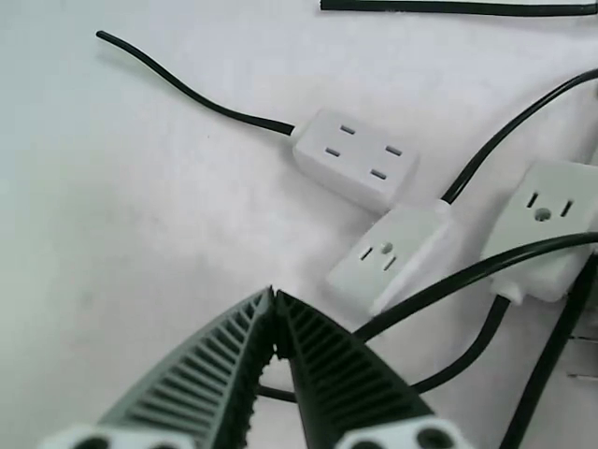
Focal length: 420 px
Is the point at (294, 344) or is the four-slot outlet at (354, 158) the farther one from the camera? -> The farther one is the four-slot outlet at (354, 158).
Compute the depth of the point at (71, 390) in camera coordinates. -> I'd say 163 mm.
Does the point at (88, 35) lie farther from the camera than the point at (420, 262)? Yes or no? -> Yes.
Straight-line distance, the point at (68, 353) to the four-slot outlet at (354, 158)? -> My estimate is 133 mm.
